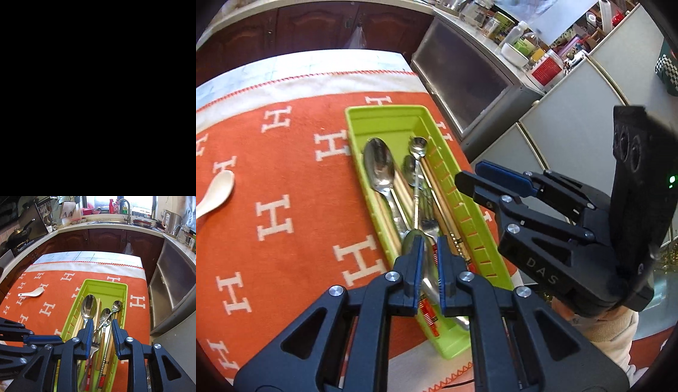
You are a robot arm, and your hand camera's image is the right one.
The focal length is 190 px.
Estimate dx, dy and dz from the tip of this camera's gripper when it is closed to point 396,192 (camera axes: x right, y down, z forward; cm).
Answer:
(-4.1, -3.1, 8.5)

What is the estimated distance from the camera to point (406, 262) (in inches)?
3.42

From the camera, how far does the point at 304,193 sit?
0.567 ft

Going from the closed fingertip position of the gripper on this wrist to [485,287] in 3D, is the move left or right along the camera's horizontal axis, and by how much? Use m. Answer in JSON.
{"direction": "right", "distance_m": 0.022}

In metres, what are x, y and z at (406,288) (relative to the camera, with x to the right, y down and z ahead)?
(-0.011, 0.042, 0.070)

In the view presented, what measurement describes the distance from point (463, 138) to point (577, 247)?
67.5cm

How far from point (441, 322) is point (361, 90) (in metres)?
0.37

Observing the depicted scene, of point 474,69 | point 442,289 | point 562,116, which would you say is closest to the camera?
point 442,289

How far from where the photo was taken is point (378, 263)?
180 millimetres

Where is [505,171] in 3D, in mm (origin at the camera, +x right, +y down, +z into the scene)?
(62, -15, 147)

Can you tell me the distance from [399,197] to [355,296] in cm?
15.5

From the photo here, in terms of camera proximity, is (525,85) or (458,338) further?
(525,85)

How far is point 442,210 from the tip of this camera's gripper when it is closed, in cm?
10.8

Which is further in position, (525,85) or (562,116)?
(525,85)

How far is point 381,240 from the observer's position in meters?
0.19

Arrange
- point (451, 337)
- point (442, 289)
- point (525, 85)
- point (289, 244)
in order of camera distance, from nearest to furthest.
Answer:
point (442, 289)
point (289, 244)
point (451, 337)
point (525, 85)

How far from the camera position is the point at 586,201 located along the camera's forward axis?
107 mm

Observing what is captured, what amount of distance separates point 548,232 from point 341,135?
25.2 cm

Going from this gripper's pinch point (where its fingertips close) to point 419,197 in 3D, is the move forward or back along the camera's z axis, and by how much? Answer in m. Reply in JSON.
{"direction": "forward", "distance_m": 0.090}

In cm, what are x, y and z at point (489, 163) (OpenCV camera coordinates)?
(5.1, -2.4, 16.0)

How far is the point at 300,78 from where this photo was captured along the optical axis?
0.23 m

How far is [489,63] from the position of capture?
514 mm

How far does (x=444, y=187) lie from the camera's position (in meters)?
0.25

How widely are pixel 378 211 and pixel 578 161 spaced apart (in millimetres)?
518

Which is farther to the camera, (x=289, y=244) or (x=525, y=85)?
(x=525, y=85)

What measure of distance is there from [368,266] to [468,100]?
2.163 feet

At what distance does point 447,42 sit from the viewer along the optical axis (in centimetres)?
62.2
